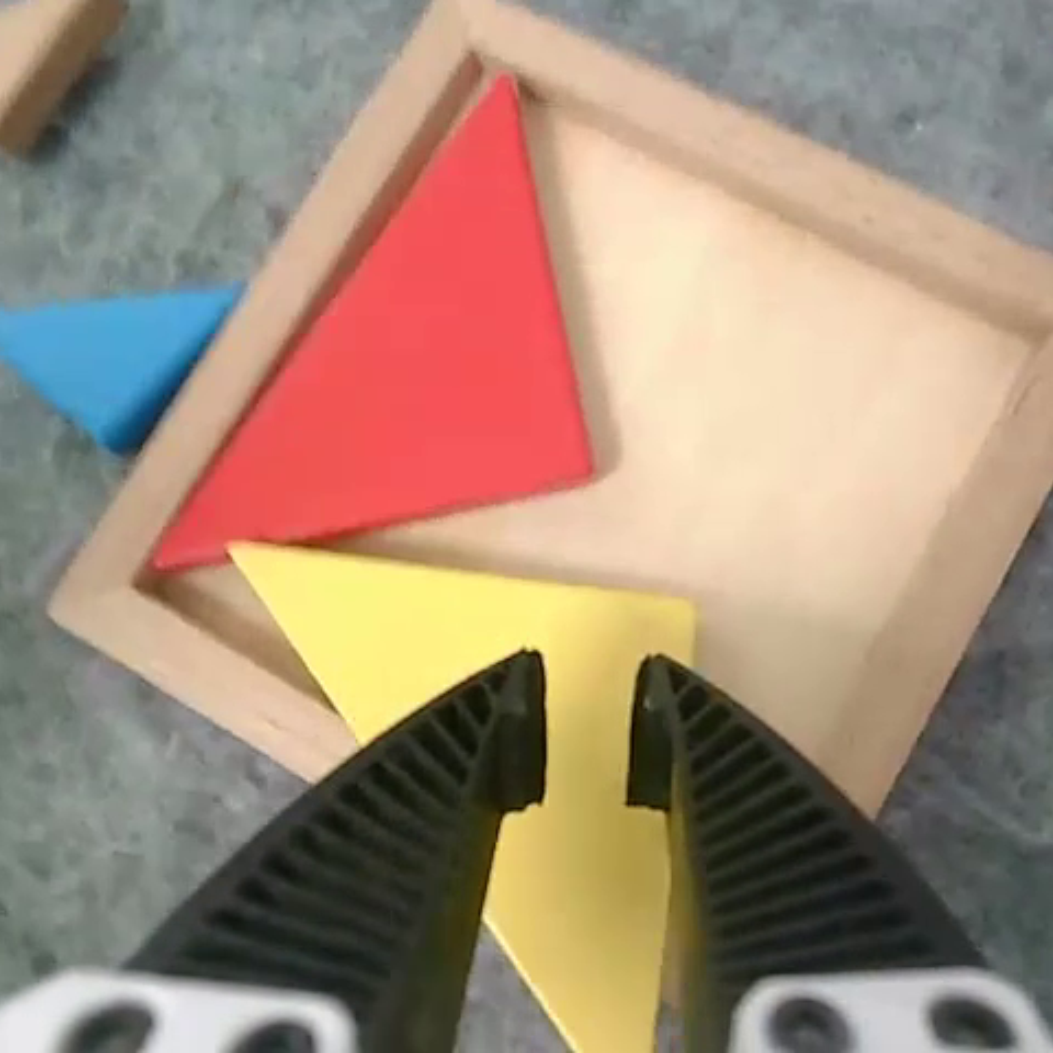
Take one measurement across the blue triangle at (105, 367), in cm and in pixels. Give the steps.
Physical span ≈ 2.5 cm
Endpoints: (99, 299), (114, 452)
Span in pixels = √((114 − 99)² + (452 − 299)²) = 154 px
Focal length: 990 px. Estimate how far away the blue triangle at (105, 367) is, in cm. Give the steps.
Distance from the camera = focal length × physical span ÷ span in pixels = 990 × 2.5 ÷ 154 = 16.1 cm
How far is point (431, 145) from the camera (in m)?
0.163
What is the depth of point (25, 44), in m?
0.164
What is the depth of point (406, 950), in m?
0.079
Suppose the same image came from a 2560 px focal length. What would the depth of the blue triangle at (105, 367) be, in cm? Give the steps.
Distance from the camera = focal length × physical span ÷ span in pixels = 2560 × 2.5 ÷ 154 = 41.6 cm
